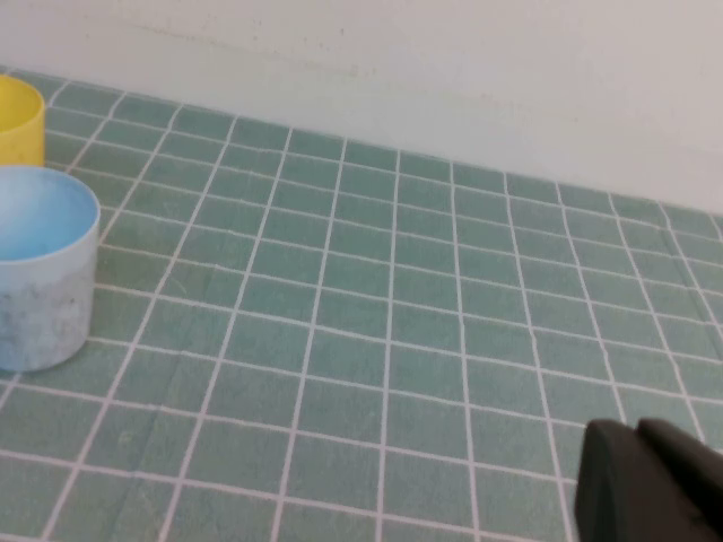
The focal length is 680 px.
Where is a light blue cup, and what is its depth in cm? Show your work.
Location: (49, 209)
Edge pixels: (50, 169), (50, 366)
Size in pixels = 366 − 169 = 197 px
Physical size ≈ 10.4 cm
Depth = focal length × physical size ÷ size in pixels = 680 × 10.4 ÷ 197 = 35.9 cm
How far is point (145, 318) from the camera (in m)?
0.412
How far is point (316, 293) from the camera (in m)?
0.462
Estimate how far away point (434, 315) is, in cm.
46.9
